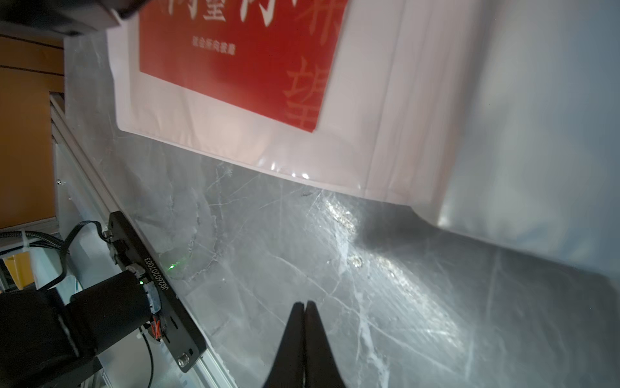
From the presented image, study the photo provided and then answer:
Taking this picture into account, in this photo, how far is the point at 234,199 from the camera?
0.167 m

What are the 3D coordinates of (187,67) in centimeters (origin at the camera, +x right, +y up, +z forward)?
(-8.6, 8.4, 16.1)

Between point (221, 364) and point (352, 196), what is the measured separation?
0.756 feet

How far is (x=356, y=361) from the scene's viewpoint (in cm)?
13.9

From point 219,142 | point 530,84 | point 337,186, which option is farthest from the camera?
point 219,142

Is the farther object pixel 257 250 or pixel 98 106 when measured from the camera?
pixel 98 106

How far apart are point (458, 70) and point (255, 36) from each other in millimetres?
104

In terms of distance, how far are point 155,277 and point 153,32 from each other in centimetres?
23.4

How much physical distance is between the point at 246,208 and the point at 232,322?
4.41 inches

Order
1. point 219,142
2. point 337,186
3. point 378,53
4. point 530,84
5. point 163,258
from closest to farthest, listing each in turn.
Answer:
point 530,84 → point 378,53 → point 337,186 → point 219,142 → point 163,258

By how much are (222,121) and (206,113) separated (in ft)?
0.060

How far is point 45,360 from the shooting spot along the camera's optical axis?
0.588 feet

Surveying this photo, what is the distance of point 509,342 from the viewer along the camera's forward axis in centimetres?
9.5

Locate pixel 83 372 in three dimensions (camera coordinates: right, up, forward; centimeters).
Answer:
(-20.1, -15.6, 19.8)

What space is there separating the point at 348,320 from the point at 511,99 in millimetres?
129

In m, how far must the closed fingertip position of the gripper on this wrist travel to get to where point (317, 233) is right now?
0.047

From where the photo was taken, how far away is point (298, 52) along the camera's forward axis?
0.376 feet

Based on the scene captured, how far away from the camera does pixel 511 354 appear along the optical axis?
95 mm

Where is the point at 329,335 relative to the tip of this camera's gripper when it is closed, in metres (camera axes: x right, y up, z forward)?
(0.017, -0.041, 0.050)

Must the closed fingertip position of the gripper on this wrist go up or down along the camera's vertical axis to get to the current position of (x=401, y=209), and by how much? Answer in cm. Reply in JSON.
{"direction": "up", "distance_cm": 4.2}

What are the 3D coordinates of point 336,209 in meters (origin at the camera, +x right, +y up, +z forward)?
(0.019, -0.010, 0.124)

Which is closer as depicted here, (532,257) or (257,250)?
(532,257)

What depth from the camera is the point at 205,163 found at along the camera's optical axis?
0.176 meters

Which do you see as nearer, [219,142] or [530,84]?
[530,84]

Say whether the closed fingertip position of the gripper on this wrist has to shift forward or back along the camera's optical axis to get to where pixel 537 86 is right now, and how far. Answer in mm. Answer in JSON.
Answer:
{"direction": "back", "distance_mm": 22}

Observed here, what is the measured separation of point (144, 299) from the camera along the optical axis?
9.59 inches

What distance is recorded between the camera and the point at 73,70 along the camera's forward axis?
10.79 inches
